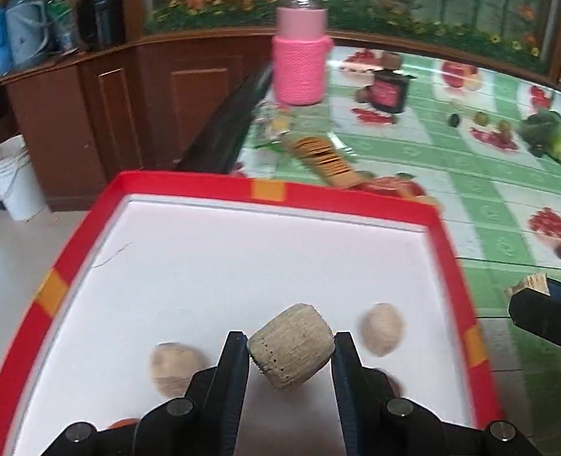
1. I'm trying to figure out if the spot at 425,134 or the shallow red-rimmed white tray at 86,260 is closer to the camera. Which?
the shallow red-rimmed white tray at 86,260
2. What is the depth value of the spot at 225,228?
roughly 26.0 centimeters
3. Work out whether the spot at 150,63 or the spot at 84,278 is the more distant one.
the spot at 150,63
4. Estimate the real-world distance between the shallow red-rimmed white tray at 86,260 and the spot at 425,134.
roughly 42.7 centimeters
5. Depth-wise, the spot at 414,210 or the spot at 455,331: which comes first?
the spot at 455,331
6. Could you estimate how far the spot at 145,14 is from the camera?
roughly 110.9 centimeters
